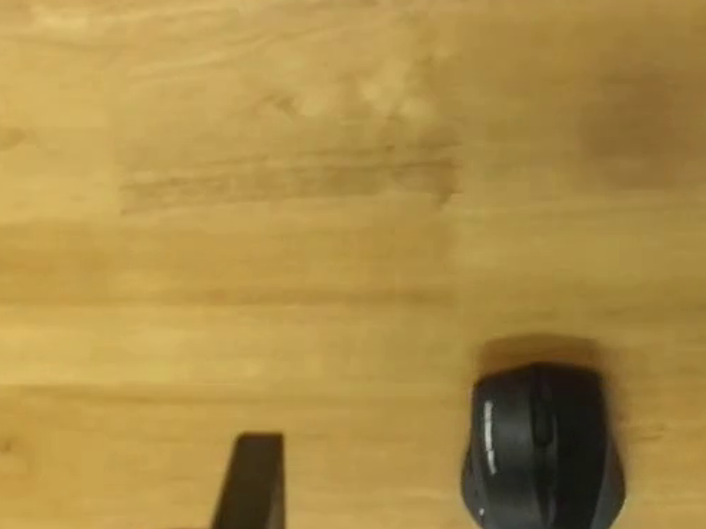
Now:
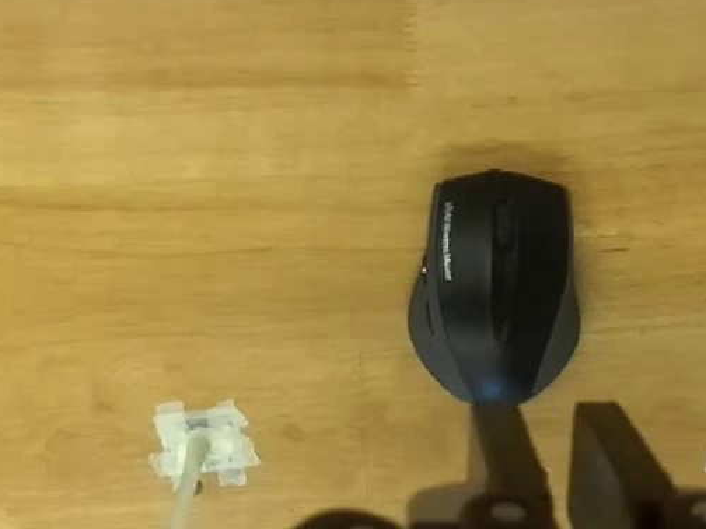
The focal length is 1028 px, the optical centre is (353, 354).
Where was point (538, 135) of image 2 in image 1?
[574, 344]
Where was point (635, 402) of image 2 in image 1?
out of view
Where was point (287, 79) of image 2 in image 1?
[337, 297]
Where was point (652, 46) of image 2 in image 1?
[684, 271]
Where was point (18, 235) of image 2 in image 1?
[90, 424]
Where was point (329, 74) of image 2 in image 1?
[377, 294]
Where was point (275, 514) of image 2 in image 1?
out of view
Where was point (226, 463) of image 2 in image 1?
out of view
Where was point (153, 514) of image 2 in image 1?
out of view
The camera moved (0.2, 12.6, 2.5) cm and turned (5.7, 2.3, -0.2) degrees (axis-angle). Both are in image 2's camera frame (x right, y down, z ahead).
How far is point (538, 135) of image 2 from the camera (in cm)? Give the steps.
Same point in image 1: (574, 344)
Lens distortion: small
Corrected for the turn = (574, 344) rotated by (-5.7, -2.3, 0.2) degrees = (532, 447)
Disparity in y = 447 - 135 = 312 px
Pixels from centre = 447 - 354 = 93 px
Depth = (focal length * move down - pixels from centre * move ahead) / disparity = (1028 * 12.6 - 93 * 2.5) / 312 = (12952.8 - 232.5) / 312 = 12720.3 / 312 = 40.8 cm
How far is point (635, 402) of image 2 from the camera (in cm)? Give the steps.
Same point in image 1: out of view, so can't triangulate
Estimated depth ~ 45.4 cm
